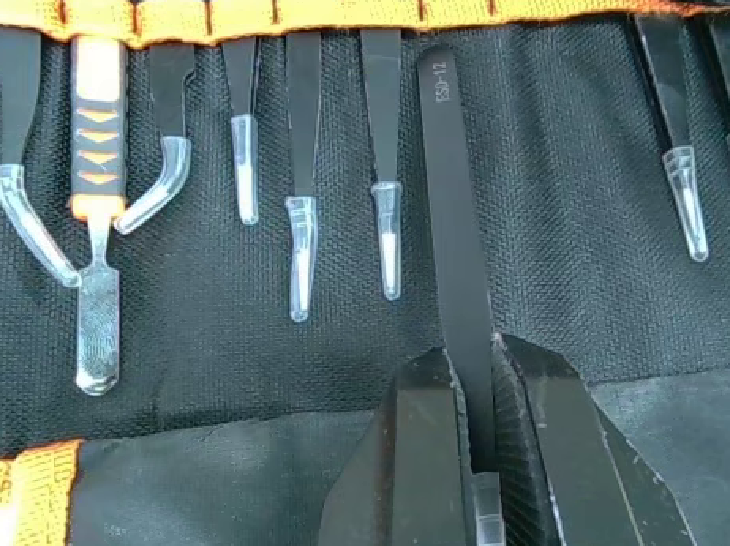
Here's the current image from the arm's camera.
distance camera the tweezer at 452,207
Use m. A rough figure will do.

Somewhere near 0.11 m.

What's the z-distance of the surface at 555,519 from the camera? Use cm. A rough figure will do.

It's 6 cm away.

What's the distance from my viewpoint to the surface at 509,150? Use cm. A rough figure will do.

Depth: 13 cm.

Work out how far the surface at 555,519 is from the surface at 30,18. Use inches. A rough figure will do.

Best guess: 5 in.

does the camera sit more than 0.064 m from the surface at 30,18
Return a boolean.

true

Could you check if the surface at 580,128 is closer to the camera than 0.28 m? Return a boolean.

true

